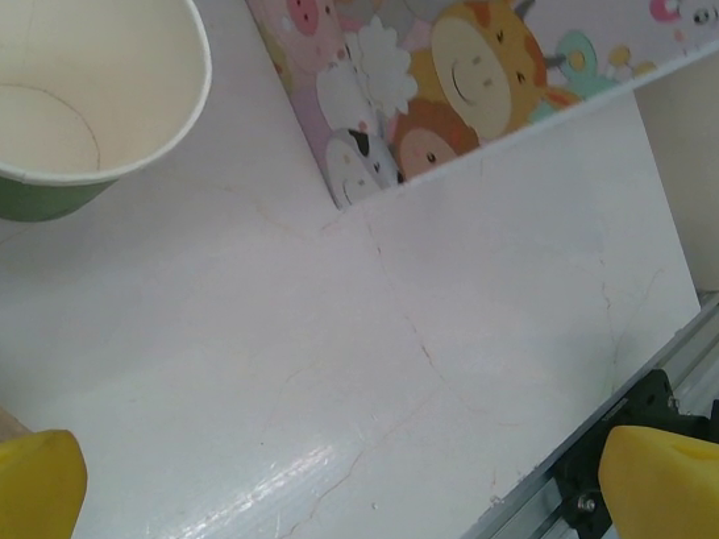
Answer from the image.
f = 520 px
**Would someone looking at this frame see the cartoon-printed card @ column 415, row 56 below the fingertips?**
no

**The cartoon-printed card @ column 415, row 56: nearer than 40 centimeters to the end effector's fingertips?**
yes

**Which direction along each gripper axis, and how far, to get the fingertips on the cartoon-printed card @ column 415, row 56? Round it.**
0.03 meters right, 0.05 meters up and 0.18 meters forward

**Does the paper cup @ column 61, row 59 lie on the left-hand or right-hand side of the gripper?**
left

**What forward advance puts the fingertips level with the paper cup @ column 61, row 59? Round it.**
0.16 meters

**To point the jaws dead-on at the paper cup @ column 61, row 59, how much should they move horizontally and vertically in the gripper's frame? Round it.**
0.11 meters left and 0.06 meters up

